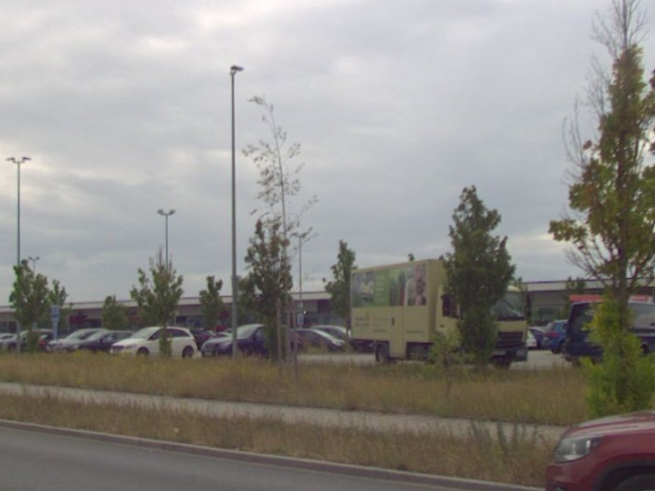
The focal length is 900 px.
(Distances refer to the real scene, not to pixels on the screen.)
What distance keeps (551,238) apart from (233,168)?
22937 millimetres

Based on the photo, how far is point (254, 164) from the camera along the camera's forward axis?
21216 millimetres

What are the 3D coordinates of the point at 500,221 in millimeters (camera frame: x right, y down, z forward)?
(4654, -607, 25573)

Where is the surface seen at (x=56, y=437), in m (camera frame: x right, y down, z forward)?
(-4.29, 2.95, 13.75)

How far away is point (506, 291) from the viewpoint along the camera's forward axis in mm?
25340

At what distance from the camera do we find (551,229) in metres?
10.8

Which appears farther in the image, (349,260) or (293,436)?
(349,260)

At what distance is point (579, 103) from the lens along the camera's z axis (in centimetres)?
1049

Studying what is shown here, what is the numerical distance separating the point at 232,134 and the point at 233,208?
8.60 feet

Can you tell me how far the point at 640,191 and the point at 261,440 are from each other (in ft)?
19.3

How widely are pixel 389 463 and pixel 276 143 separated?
492 inches

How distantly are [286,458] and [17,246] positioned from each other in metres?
39.1

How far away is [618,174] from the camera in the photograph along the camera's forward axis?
33.5 feet

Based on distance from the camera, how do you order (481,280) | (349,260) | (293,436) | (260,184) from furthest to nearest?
(349,260), (481,280), (260,184), (293,436)

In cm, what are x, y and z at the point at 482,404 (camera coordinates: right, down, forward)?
(277, 282, 1660)

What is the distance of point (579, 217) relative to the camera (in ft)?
36.0

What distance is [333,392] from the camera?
20.0 metres

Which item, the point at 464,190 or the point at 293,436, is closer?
the point at 293,436

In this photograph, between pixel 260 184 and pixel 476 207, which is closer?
pixel 260 184

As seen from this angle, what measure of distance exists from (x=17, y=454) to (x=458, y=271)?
15891 millimetres

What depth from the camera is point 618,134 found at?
404 inches

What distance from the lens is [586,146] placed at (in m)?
10.5

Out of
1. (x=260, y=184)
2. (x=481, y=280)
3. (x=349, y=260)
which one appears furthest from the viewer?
(x=349, y=260)
